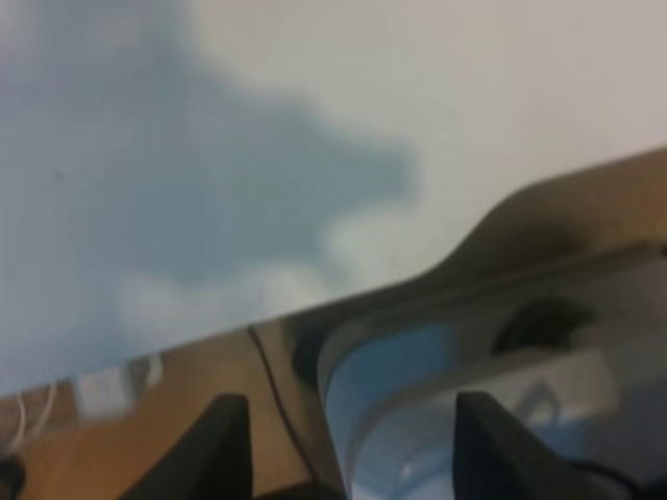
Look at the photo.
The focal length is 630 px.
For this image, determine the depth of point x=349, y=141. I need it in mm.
257 millimeters, roughly.

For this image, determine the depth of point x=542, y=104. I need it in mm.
264 millimeters, roughly.

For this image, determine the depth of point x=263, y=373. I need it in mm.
758 millimeters, roughly.

